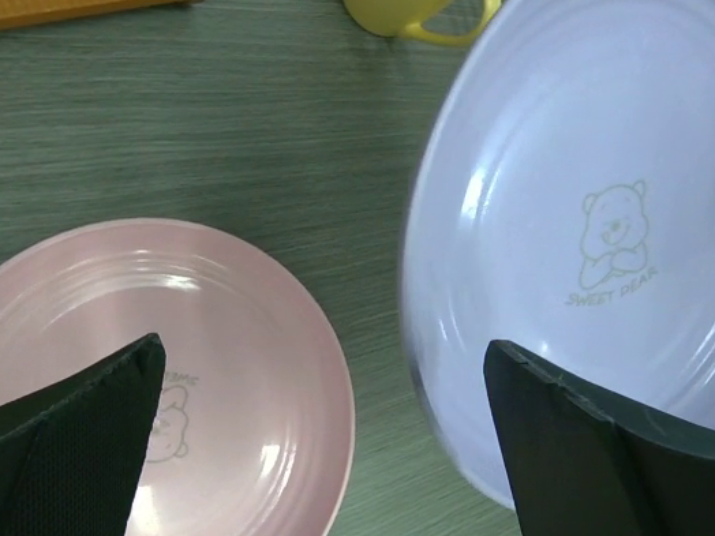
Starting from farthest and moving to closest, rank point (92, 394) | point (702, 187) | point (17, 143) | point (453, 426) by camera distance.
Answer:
1. point (17, 143)
2. point (702, 187)
3. point (453, 426)
4. point (92, 394)

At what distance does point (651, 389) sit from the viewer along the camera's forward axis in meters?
0.21

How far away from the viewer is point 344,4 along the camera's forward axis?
0.37 m

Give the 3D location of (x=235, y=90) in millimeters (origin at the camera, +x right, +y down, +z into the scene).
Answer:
(-73, -106, 321)

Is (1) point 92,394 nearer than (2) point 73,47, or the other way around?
(1) point 92,394

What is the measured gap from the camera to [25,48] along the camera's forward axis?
0.881ft

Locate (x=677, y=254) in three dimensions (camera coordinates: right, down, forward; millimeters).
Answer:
(122, -5, 206)

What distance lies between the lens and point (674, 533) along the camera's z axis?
0.07m

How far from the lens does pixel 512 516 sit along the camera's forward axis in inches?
13.98

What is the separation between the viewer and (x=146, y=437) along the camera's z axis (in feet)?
0.44

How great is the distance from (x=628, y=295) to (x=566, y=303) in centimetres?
2.9

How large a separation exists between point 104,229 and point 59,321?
0.05 metres

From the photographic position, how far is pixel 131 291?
0.26 m

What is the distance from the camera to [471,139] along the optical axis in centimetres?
14.9

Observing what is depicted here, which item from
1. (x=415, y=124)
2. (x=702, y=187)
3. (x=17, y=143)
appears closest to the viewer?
(x=702, y=187)

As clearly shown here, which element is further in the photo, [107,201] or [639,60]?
[107,201]

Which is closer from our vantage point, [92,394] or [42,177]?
[92,394]

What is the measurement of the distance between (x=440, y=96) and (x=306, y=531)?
1.007 ft

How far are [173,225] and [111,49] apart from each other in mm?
113

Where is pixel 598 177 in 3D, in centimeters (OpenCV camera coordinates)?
(8.0, -3.0, 18.2)

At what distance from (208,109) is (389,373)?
19.1 cm

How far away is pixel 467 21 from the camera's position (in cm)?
43.4

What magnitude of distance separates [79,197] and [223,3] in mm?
153
